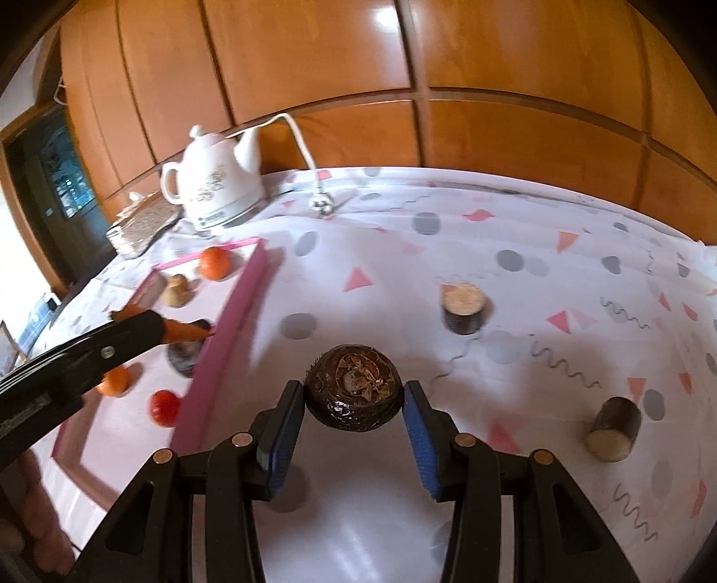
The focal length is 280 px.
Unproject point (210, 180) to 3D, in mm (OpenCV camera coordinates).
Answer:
(-221, -207, 354)

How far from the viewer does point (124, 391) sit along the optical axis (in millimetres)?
195

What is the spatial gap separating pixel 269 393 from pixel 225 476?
12.1 cm

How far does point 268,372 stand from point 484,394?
0.487 ft

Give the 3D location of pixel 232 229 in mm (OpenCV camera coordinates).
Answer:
(-181, -126, 376)

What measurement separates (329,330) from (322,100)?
1.307 ft

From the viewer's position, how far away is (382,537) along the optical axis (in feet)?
0.346

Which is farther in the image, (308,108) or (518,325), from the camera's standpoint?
(308,108)

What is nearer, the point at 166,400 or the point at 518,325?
the point at 166,400

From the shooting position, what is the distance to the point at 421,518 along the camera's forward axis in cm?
10.9

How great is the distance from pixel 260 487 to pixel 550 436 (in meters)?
0.161

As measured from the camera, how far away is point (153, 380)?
200 mm

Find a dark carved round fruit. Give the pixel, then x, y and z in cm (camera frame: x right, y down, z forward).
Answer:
(354, 388), at (0.1, 3.1, 11.1)

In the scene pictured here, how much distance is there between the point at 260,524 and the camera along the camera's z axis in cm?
11.4

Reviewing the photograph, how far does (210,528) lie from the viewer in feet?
0.134

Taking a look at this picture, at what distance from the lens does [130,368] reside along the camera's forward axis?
21.6cm

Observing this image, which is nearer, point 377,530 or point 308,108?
point 377,530

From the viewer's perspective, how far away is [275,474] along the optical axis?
7.0 cm
